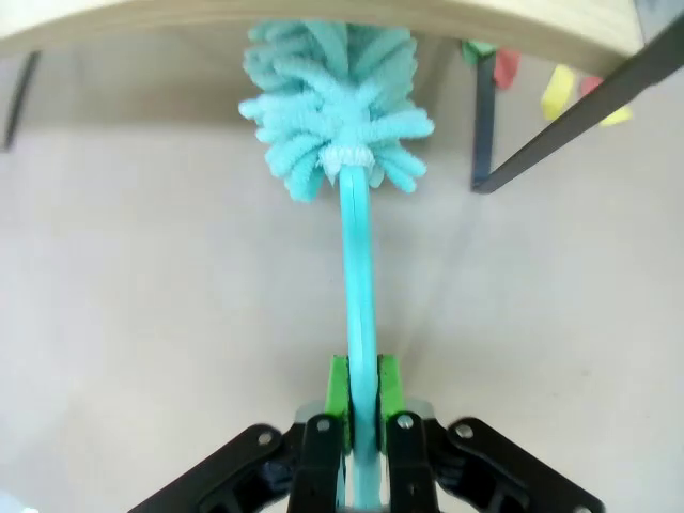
the surface at (109, 275) observed depth (cm): 24.1
shallower of the duster near (332, 107) and the surface at (592, 158): duster near (332, 107)
farthest of the black shelf leg near (566, 119) and the surface at (302, 80): surface at (302, 80)
the surface at (347, 210) distance from lens (cm): 12.6
the surface at (168, 348) z distance from camera (cm): 23.9
the surface at (530, 322) distance from viewpoint (cm): 22.0
